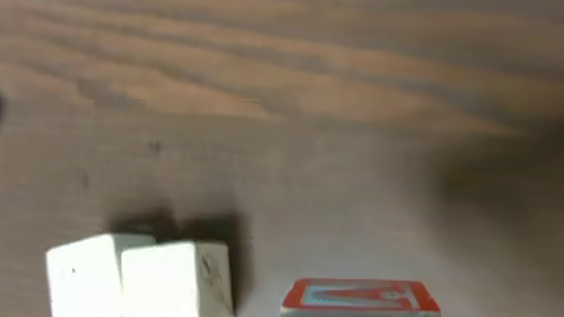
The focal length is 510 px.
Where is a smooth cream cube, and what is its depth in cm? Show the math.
Position in the image: (177, 283)
Edge pixels: (123, 292), (229, 283)
Size in the image = sqrt((229 - 123)^2 + (292 - 283)^2) = 106 px
Real size: about 3.9 cm
Depth = focal length * real size / size in the image = 510 * 3.9 / 106 = 18.8 cm
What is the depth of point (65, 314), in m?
0.194
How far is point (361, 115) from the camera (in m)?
0.211
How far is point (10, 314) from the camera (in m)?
0.233
